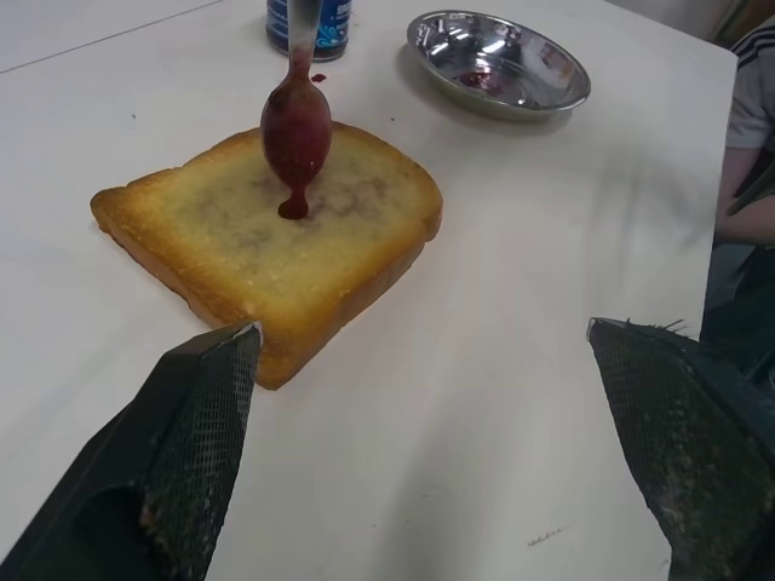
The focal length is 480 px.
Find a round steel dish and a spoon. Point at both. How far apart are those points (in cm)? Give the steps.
Round steel dish: pixel (495, 61), depth ≈ 39.6 cm
Spoon: pixel (297, 120), depth ≈ 17.3 cm
Difference across the image ≈ 18.2 cm
Depth difference = 39.6 − 17.3 = 22.3 cm
Straight-line distance = √(difference across the image² + depth difference²) = √(18.2² + 22.3²) = 28.8 cm
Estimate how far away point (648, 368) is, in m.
0.080
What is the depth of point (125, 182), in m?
0.229
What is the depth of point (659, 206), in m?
0.315
